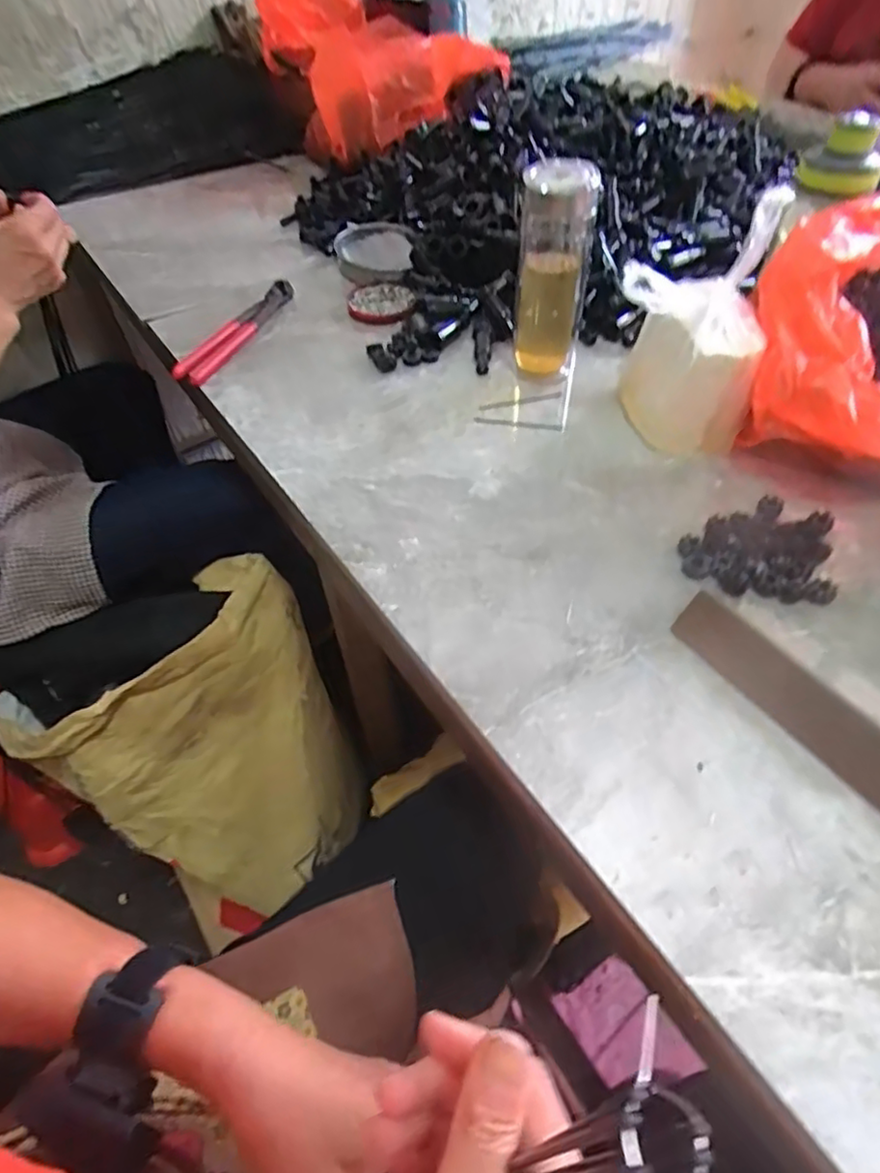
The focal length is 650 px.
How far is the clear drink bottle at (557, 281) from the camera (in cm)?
59.9
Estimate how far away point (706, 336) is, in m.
0.497
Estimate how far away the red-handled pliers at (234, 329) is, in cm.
70.7
